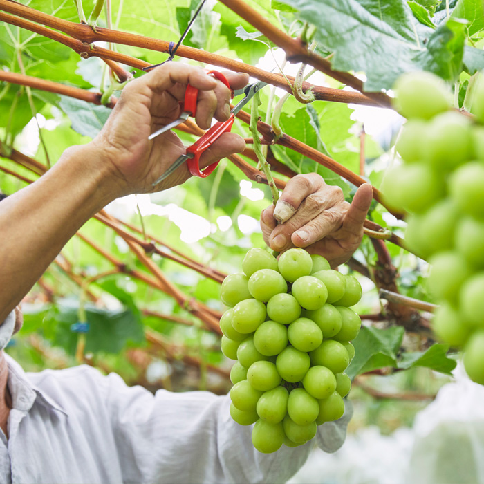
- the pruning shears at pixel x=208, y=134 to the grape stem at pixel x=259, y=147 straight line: 51 mm
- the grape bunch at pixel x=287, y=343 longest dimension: 171 mm
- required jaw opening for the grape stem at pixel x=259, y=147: 7 mm
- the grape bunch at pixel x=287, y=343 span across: 115 mm
